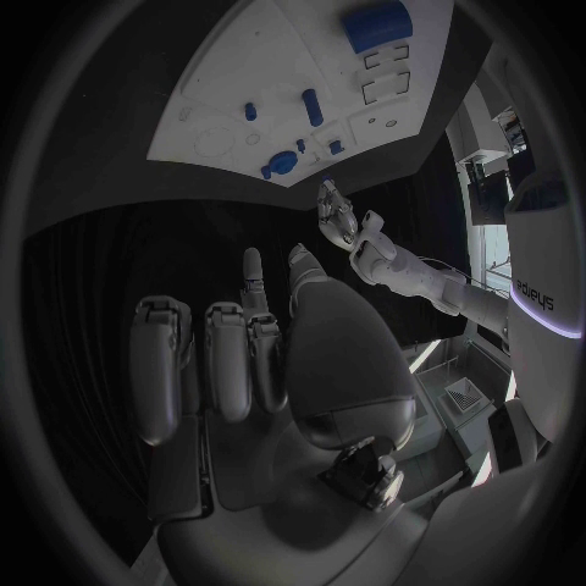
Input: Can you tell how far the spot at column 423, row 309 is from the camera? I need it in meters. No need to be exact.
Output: 1.12 meters.
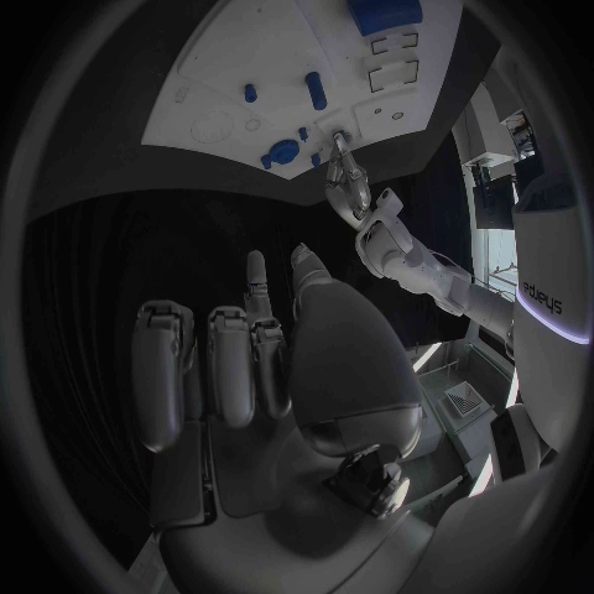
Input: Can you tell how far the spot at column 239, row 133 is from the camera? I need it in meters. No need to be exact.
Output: 0.21 meters.
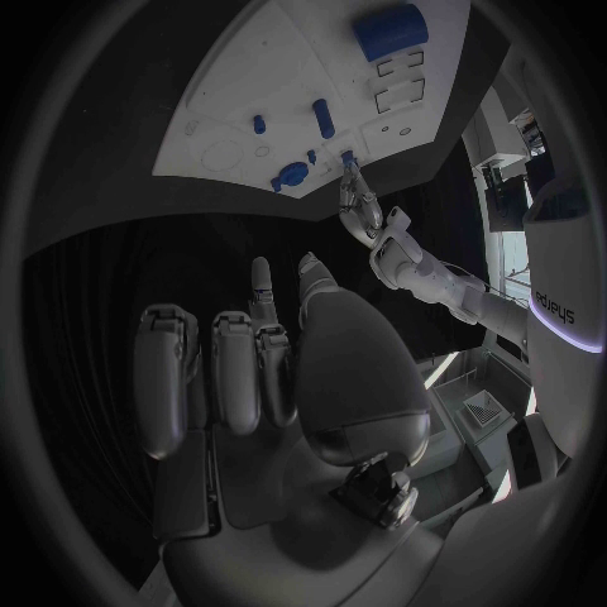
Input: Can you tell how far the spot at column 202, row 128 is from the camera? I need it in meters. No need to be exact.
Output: 0.13 meters.
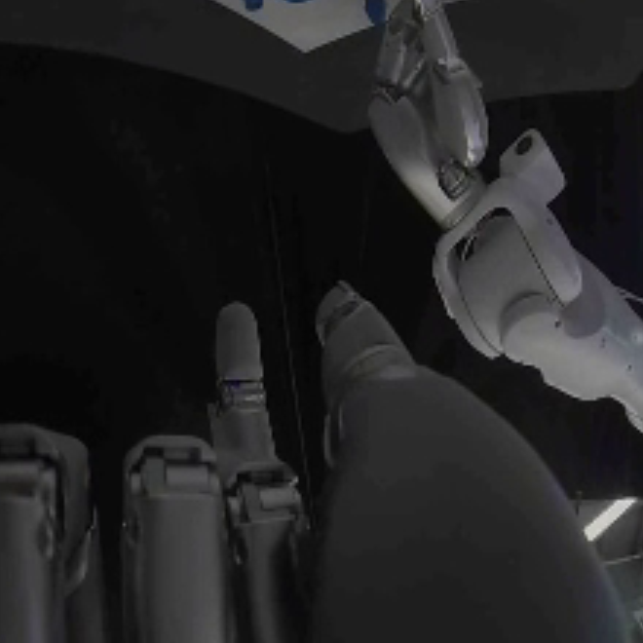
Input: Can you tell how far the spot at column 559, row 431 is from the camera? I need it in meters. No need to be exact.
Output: 1.21 meters.
